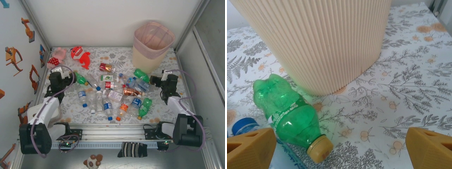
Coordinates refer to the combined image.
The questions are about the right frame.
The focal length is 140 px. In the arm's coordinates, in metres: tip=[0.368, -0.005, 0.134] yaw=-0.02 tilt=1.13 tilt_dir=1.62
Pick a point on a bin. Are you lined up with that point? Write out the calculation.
Bin: at (322, 42)
Spot straight below the gripper: (353, 163)
Error right in the image ≈ -0.022 m
Error up in the image ≈ 0.112 m
Image right, in the arm's axes = (cos(yaw), sin(yaw)) = (cos(-0.02), sin(-0.02)) = (1.000, -0.020)
Image up, in the arm's axes = (-sin(yaw), cos(yaw)) = (0.020, 1.000)
Move = error right × image right + error up × image up = -0.022 × (1.000, -0.020) + 0.112 × (0.020, 1.000) = (-0.020, 0.112) m
Goal = tip + move = (0.368, -0.005) + (-0.020, 0.112) = (0.348, 0.107) m
Distance to move = √((-0.020)² + 0.112²) = 0.114 m
Lined up (within 0.02 m)? 0.114 ≥ 0.02, so no
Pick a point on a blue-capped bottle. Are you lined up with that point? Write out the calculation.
Blue-capped bottle: at (244, 126)
Spot straight below the gripper: (353, 163)
Error right in the image ≈ -0.149 m
Error up in the image ≈ 0.042 m
Image right, in the arm's axes = (cos(yaw), sin(yaw)) = (cos(-0.02), sin(-0.02)) = (1.000, -0.020)
Image up, in the arm's axes = (-sin(yaw), cos(yaw)) = (0.020, 1.000)
Move = error right × image right + error up × image up = -0.149 × (1.000, -0.020) + 0.042 × (0.020, 1.000) = (-0.148, 0.045) m
Goal = tip + move = (0.368, -0.005) + (-0.148, 0.045) = (0.220, 0.040) m
Distance to move = √((-0.148)² + 0.045²) = 0.155 m
Lined up (within 0.02 m)? 0.155 ≥ 0.02, so no
